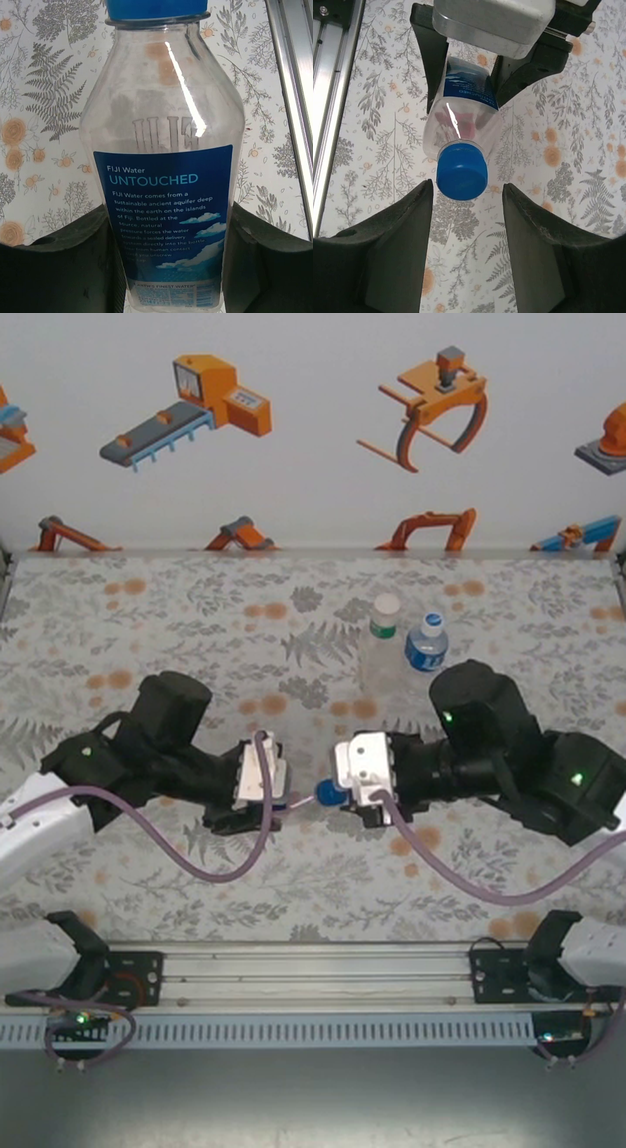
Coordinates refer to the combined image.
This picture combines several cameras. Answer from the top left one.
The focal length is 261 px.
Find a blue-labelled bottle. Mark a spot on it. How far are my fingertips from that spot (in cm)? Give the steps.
Where the fingertips would meet: at (172, 192), depth ≈ 14.9 cm
Blue-labelled bottle: at (167, 133), depth ≈ 7.2 cm
Ahead = object depth - fingertip depth = 7.2 - 14.9 = -7.7 cm
Right of the fingertips ≈ -0.2 cm
Down from the fingertips ≈ -2.6 cm
Straight-line distance = √(ahead² + right² + down²) = √((-7.7)² + (-0.2)² + (-2.6)²) = 8.1 cm
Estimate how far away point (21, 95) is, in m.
0.38
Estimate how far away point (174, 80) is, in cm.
7.3
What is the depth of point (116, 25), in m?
0.07
